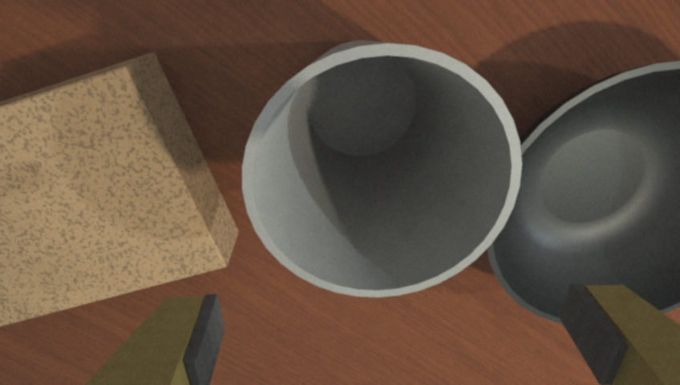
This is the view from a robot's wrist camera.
Input: What's the depth of the box located at <103, 192> in this frame? Use mm. Number only.
Output: 196
Input: Is the separation between the bowl located at <598, 196> and the camera under 120 millimetres? Yes or no?
Output: no
Input: does the camera sit more than 290 millimetres from the cup located at <381, 169>
Yes or no?
Output: no
Input: Of the surface at <85, 337> and the surface at <107, 20>, which one is farther from the camera?
Output: surface at <85, 337>
Input: For this image, is the camera closer to the surface at <524, 77> or not, when compared with the surface at <427, 200>? Yes or no?
Output: no
Input: From this vantage point, how far off is the surface at <548, 18>? Use mm. Number only.
Output: 200
Input: Give me the range from the camera to the surface at <260, 161>. Use mm. Number only.
Output: 136
Input: Distance of the surface at <68, 151> from the lens? Use mm. Number only.
Output: 187
